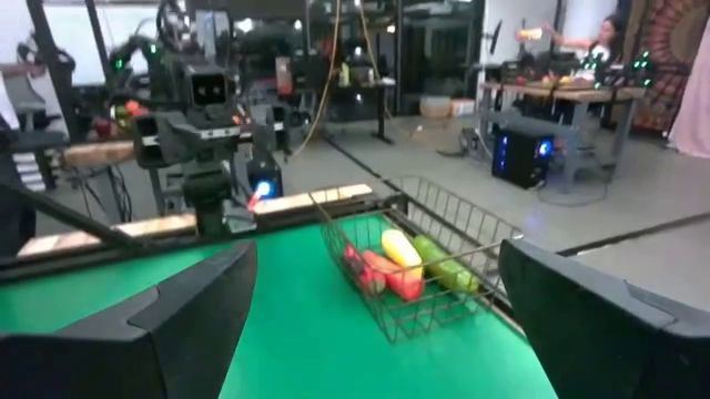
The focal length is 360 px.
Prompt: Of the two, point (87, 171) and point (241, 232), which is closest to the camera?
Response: point (241, 232)

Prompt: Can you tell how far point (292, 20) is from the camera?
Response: 4.12 metres

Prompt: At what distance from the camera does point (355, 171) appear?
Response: 3.57 metres

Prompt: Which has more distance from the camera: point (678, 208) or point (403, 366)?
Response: point (678, 208)

